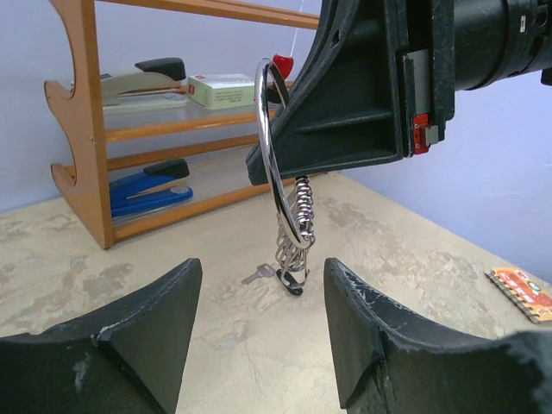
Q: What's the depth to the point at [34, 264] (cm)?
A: Approx. 39.0 cm
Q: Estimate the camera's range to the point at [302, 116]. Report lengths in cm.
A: Approx. 17.1 cm
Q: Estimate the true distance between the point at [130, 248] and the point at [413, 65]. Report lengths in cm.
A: Approx. 40.6 cm
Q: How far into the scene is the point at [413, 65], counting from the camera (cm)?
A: Approx. 15.2 cm
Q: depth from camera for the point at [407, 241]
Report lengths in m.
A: Approx. 0.600 m
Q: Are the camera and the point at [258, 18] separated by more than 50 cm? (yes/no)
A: No
